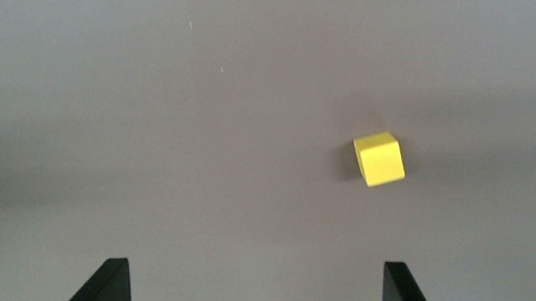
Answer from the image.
What's the along-axis gap between the gripper tips and the yellow block at (379, 157)? Report lengths in cm. -> roughly 36.8 cm
Operator question: is the yellow block at (379, 157) to the gripper's left in this view? Reply YES or NO. -> NO
